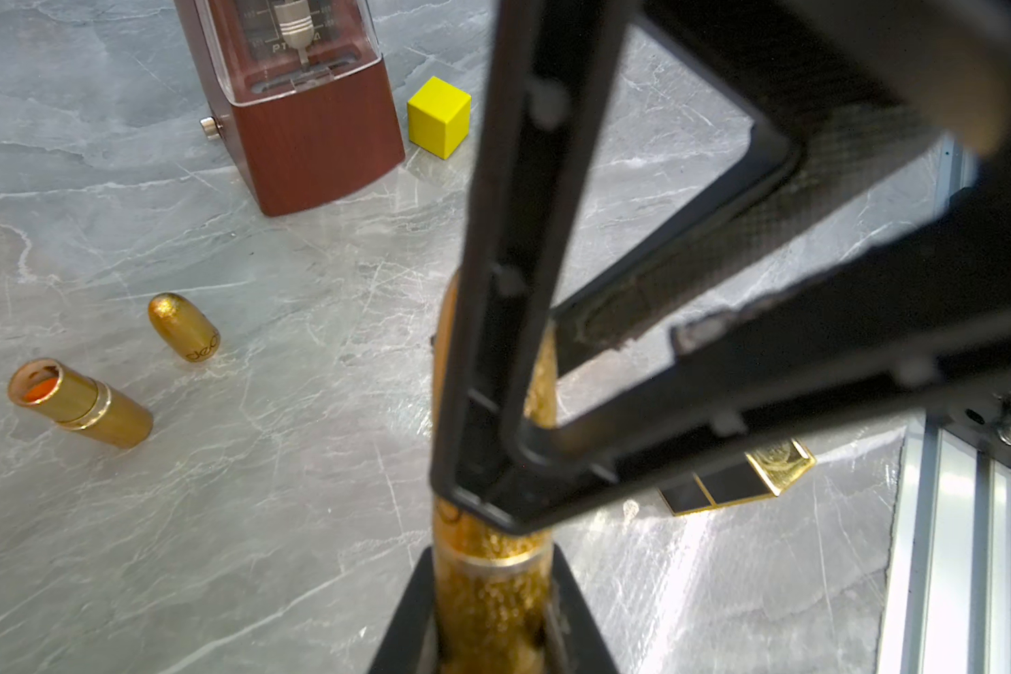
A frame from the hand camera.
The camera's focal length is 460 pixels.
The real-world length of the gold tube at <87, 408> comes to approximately 57 millimetres.
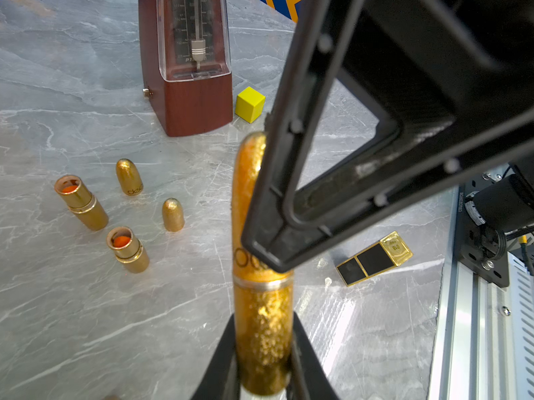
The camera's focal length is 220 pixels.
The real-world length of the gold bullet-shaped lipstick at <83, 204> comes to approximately 56 millimetres.
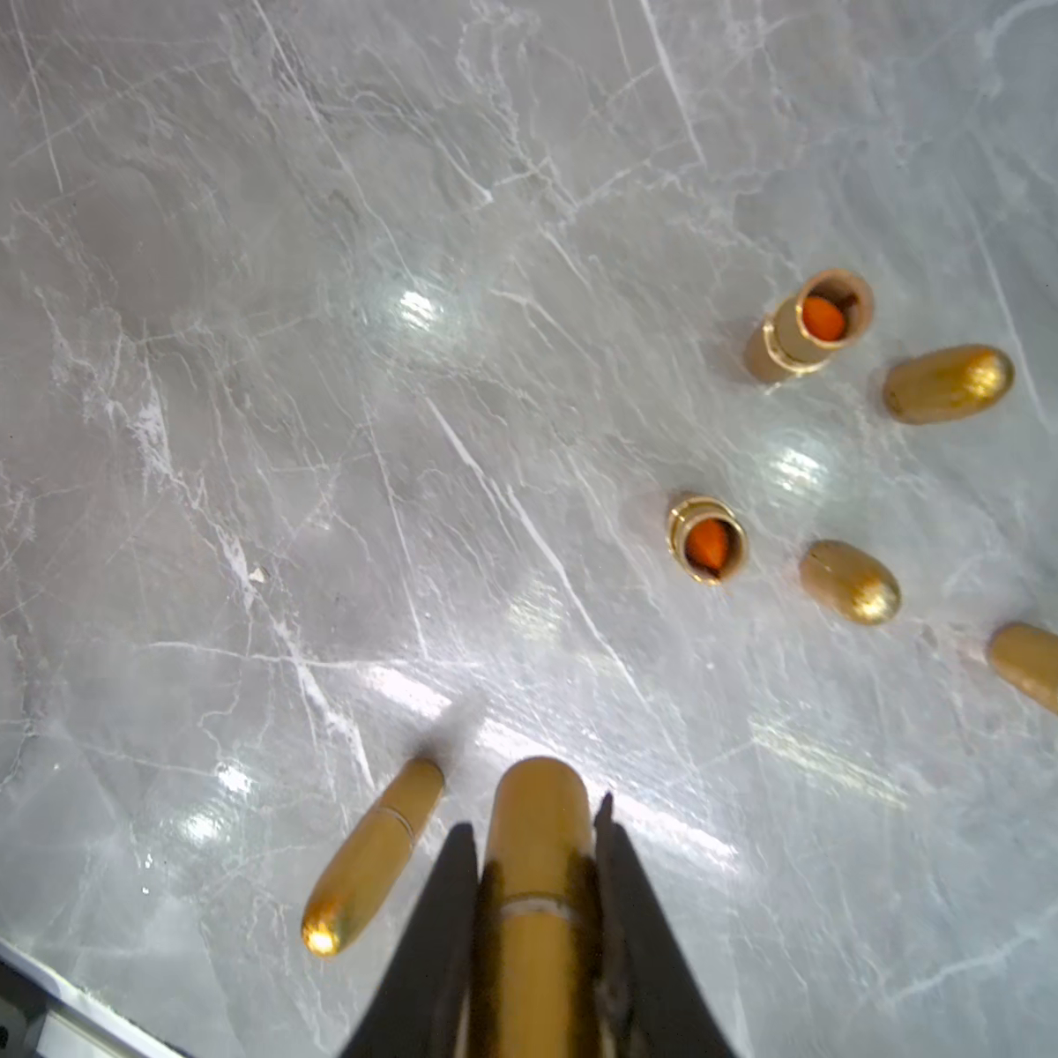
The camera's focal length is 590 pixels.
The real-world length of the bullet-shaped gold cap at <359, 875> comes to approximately 69 millimetres.
